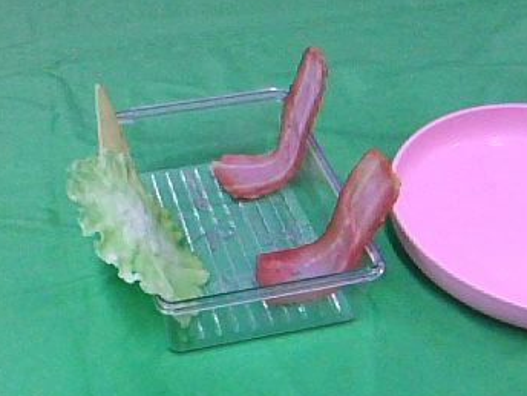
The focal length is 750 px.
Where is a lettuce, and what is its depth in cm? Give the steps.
Pixel: (140, 238)
Edge pixels: (86, 158), (177, 300)
Span in pixels = √((177 − 86)² + (300 − 158)²) = 169 px
Actual span ≈ 9.7 cm
Distance = focal length × actual span / span in pixels = 750 × 9.7 / 169 = 43.0 cm
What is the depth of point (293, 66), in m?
0.655
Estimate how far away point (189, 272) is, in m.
0.481
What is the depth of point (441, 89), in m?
0.630
